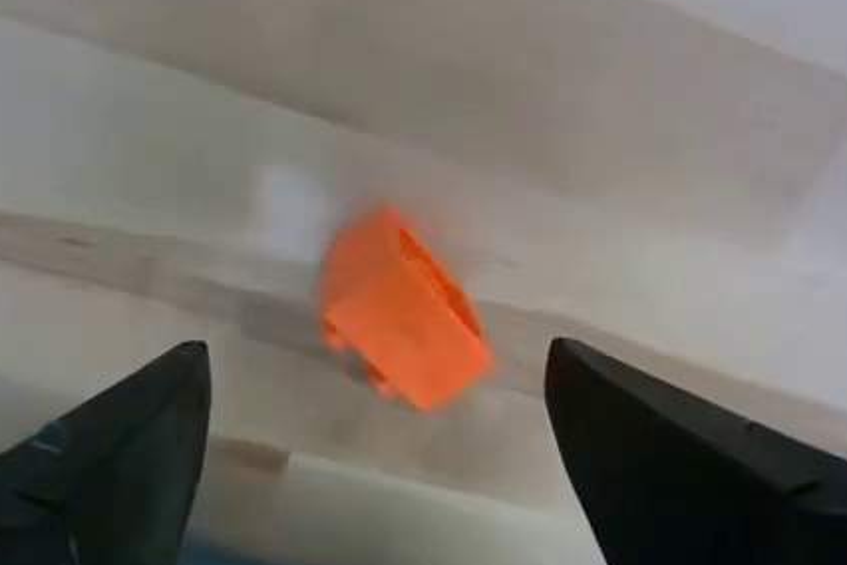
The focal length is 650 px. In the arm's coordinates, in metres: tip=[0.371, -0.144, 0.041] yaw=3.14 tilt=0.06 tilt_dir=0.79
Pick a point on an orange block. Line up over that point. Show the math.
Orange block: at (402, 309)
Where the gripper would land: (389, 320)
Offset right in the image: about 0.003 m
Offset up in the image: about 0.003 m
Image right, in the arm's axes = (cos(yaw), sin(yaw)) = (cos(3.14), sin(3.14)) = (-1.000, 0.002)
Image up, in the arm's axes = (-sin(yaw), cos(yaw)) = (-0.002, -1.000)
Move = offset right * image right + offset up * image up = 0.003 * (-1.000, 0.002) + 0.003 * (-0.002, -1.000) = (-0.003, -0.003) m
Goal = tip + move = (0.371, -0.144) + (-0.003, -0.003) = (0.368, -0.147) m
Distance to move = sqrt((-0.003)^2 + (-0.003)^2) = 0.004 m
Lined up before the move (within 0.02 m)? 0.004 < 0.02, so yes
